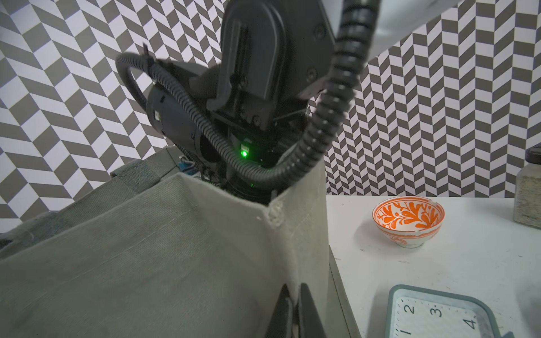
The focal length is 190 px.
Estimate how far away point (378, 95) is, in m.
0.516
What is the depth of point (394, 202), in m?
0.397
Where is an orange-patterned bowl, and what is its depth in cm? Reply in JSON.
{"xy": [408, 220], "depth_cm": 37.8}
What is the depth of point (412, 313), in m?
0.227
